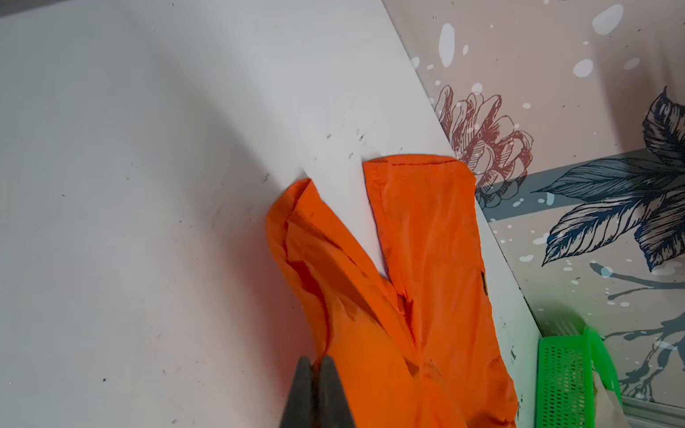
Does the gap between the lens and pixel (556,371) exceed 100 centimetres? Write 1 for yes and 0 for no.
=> 0
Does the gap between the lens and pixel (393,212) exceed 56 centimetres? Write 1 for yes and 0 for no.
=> 0
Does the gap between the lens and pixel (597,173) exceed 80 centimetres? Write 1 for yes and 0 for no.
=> 0
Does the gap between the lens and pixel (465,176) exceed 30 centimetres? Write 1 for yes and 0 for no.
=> 1
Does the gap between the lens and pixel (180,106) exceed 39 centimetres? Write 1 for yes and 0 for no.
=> 0
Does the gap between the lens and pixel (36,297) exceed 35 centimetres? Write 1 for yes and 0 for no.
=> 0
